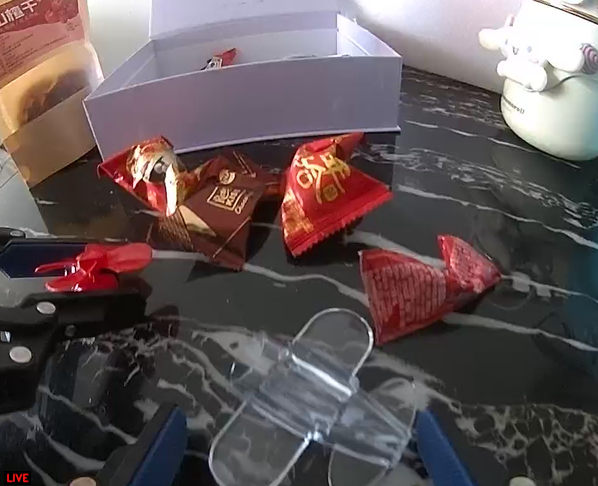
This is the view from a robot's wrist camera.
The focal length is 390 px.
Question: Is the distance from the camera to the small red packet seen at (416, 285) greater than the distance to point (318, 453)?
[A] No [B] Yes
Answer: B

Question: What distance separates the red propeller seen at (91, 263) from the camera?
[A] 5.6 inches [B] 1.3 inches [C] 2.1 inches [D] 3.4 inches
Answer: A

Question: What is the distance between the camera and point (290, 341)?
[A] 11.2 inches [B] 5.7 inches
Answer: B

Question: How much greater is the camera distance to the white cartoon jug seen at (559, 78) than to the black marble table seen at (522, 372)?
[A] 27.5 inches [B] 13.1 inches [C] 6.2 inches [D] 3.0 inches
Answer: D

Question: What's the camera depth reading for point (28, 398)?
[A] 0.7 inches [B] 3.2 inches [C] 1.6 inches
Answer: B

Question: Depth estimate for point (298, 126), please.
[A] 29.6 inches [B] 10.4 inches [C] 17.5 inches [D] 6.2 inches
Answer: B

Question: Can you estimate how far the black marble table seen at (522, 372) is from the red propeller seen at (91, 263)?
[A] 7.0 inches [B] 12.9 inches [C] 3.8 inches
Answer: A

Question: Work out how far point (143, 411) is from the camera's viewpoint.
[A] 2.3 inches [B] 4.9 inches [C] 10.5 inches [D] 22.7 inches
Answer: B

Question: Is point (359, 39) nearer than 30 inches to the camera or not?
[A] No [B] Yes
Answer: B

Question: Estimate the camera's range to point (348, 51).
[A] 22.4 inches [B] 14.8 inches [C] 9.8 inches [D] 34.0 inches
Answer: B

